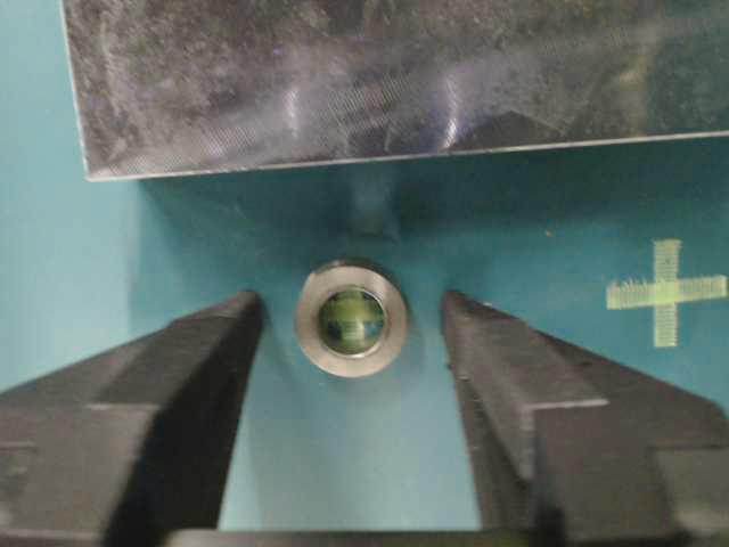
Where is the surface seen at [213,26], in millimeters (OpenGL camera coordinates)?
(-25, 44, -127)

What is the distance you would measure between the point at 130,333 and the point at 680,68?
0.411 ft

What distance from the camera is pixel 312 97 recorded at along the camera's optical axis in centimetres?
13.1

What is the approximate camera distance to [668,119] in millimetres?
132

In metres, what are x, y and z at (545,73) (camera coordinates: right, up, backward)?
(0.033, 0.037, -0.131)

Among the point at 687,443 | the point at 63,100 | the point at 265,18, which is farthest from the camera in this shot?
the point at 63,100

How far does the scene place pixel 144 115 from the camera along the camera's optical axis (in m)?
0.13

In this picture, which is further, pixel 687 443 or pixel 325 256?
pixel 325 256

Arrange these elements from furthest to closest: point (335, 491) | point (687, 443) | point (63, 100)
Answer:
1. point (335, 491)
2. point (63, 100)
3. point (687, 443)

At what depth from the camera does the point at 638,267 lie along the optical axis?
0.539 ft

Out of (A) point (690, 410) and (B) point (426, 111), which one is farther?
(B) point (426, 111)

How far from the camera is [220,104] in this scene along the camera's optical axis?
130mm

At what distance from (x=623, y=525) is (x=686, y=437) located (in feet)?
0.04

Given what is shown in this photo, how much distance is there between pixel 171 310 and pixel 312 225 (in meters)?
0.04

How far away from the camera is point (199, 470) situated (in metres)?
0.12

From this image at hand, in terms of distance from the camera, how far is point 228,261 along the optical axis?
0.16 meters

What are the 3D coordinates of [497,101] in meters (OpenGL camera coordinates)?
(0.024, 0.032, -0.132)

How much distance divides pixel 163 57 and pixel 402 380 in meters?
0.09

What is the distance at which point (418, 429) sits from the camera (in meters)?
0.17

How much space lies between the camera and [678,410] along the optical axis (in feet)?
0.29

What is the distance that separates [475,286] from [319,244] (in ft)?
0.12

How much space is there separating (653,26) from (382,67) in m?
0.05

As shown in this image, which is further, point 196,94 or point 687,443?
point 196,94
